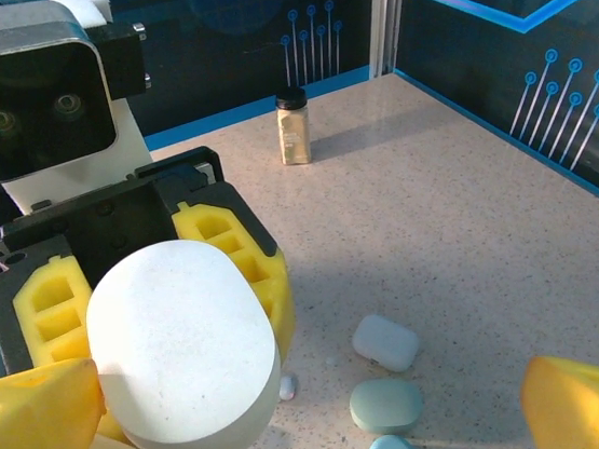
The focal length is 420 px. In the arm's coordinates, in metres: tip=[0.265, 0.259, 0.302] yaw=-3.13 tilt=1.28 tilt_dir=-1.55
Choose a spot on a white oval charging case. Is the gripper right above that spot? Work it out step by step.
White oval charging case: at (181, 358)
Spot straight below the gripper: below the image
Offset right in the image ~ -0.031 m
Offset up in the image ~ 0.005 m
Image right, in the arm's axes = (cos(yaw), sin(yaw)) = (cos(-3.13), sin(-3.13)) = (-1.000, -0.012)
Image up, in the arm's axes = (-sin(yaw), cos(yaw)) = (0.012, -1.000)
Move = offset right * image right + offset up * image up = -0.031 * (-1.000, -0.012) + 0.005 * (0.012, -1.000) = (0.031, -0.005) m
Target = tip + move = (0.265, 0.259) + (0.031, -0.005) = (0.296, 0.254) m
Length of the move = sqrt(0.031**2 + (-0.005)**2) = 0.031 m
Lined up (within 0.02 m)? 0.031 >= 0.02, so no
